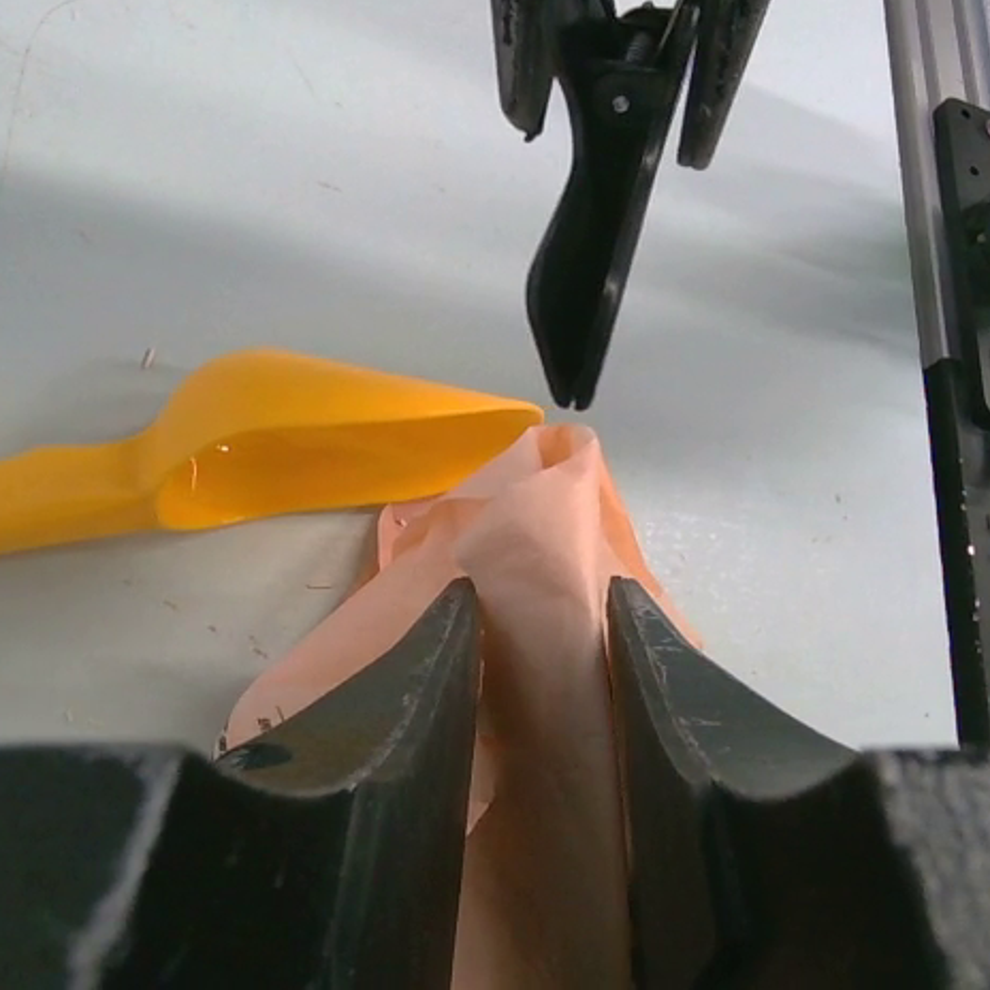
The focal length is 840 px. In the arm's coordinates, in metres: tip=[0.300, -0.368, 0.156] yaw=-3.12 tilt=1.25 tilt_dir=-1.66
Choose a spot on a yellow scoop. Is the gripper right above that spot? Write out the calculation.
Yellow scoop: at (267, 434)
Spot straight below the gripper: (541, 583)
Offset right in the image ~ -0.051 m
Offset up in the image ~ 0.059 m
Image right, in the arm's axes = (cos(yaw), sin(yaw)) = (cos(-3.12), sin(-3.12)) = (-1.000, -0.022)
Image up, in the arm's axes = (-sin(yaw), cos(yaw)) = (0.022, -1.000)
Move = offset right * image right + offset up * image up = -0.051 * (-1.000, -0.022) + 0.059 * (0.022, -1.000) = (0.052, -0.058) m
New position = tip + move = (0.300, -0.368) + (0.052, -0.058) = (0.352, -0.426) m
Distance to move = sqrt(0.052**2 + (-0.058)**2) = 0.078 m
Lined up (within 0.02 m)? 0.078 >= 0.02, so no
